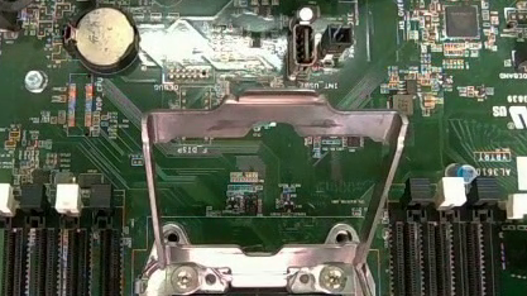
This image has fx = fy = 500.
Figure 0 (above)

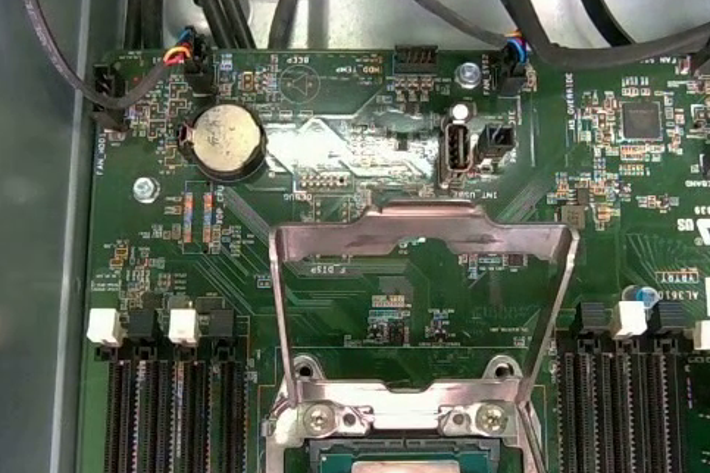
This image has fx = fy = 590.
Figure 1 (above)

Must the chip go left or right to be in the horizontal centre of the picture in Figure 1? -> Left.
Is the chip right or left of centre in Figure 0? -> Right.
